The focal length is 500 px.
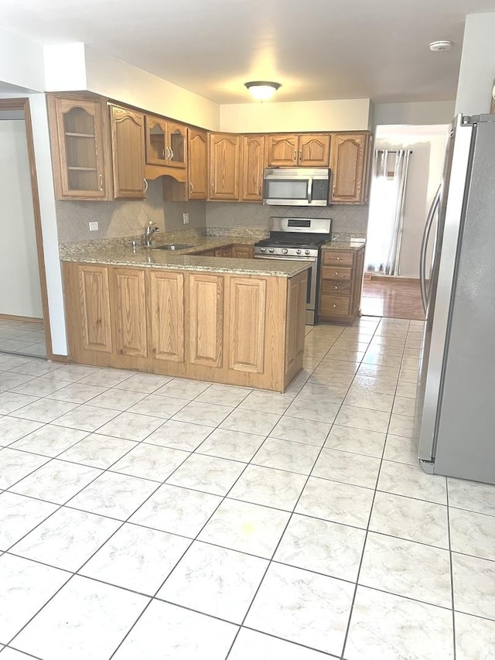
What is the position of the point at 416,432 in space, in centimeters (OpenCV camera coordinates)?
(103, 63, 305)

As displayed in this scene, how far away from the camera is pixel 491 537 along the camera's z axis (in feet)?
7.05

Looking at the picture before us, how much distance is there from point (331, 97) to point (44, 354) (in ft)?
13.2

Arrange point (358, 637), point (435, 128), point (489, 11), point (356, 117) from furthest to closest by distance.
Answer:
point (435, 128) > point (356, 117) > point (489, 11) > point (358, 637)

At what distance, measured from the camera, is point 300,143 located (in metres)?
5.77

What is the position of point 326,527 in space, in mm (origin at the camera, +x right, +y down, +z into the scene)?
(345, 868, 2201)

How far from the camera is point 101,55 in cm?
386

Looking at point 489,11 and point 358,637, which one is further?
point 489,11

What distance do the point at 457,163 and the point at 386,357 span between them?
2.57 m

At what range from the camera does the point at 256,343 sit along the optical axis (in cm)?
371

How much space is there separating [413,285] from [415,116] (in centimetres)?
345

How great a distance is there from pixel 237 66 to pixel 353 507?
3.67 m

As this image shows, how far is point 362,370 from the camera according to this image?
4.29 meters

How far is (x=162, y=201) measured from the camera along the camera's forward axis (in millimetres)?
5508

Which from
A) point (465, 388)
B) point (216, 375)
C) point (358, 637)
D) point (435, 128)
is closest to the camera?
point (358, 637)

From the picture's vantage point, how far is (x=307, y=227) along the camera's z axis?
20.3 ft

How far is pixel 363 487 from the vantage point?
252 centimetres

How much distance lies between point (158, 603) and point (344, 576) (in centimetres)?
70

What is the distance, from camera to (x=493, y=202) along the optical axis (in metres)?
2.27

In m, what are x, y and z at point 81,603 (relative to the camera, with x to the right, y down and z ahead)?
(-0.58, 0.96, 1.76)

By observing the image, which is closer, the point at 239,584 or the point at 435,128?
the point at 239,584

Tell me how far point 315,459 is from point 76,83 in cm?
318

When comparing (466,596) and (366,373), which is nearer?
(466,596)
